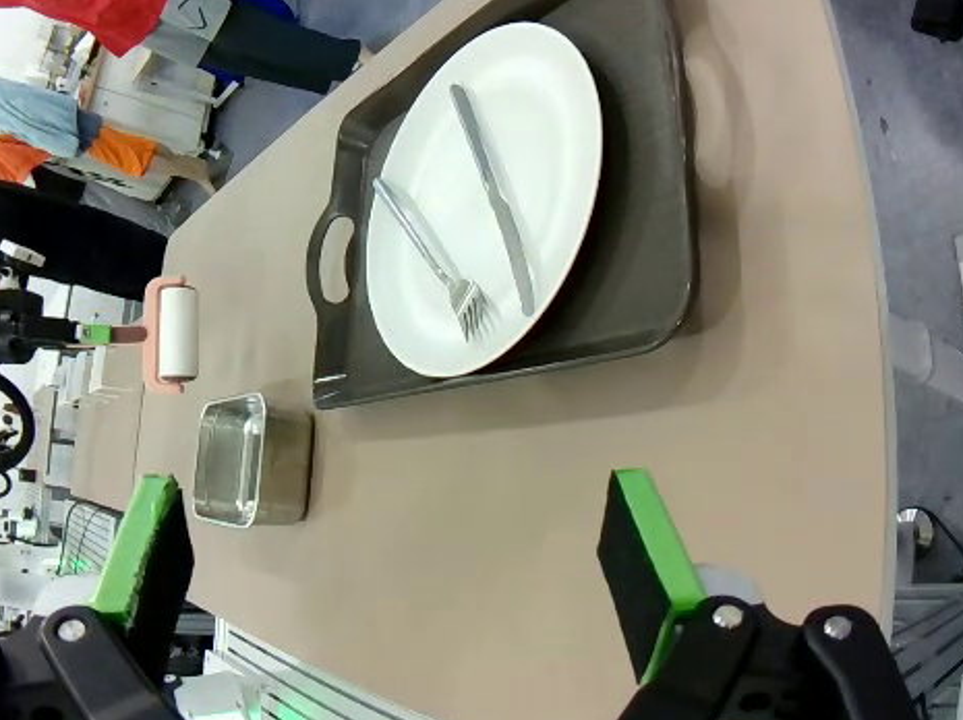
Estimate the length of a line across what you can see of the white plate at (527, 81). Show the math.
Physical span ≈ 25.3 cm
Edge pixels: (426, 373), (542, 25)
Span in pixels = √((542 - 426)² + (373 - 25)²) = 367 px
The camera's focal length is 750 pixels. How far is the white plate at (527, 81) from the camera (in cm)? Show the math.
Distance from the camera = focal length · physical span / span in pixels = 750 · 25.3 / 367 = 51.7 cm
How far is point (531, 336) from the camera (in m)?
0.466
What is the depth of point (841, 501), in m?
0.278
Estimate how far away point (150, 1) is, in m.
2.114
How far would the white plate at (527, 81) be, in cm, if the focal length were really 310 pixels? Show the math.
Distance from the camera = focal length · physical span / span in pixels = 310 · 25.3 / 367 = 21.4 cm
